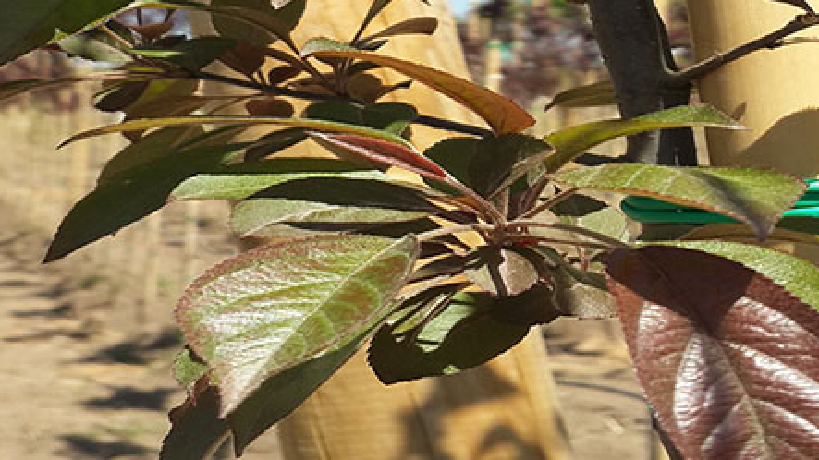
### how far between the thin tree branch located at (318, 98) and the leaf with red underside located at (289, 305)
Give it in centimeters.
21.8

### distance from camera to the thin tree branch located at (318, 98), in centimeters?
64.1

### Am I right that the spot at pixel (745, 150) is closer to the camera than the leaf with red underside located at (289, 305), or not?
no

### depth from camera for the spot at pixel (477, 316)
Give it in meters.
0.552

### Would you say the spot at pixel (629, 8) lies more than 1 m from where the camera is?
no

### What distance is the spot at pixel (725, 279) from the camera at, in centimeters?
44.8

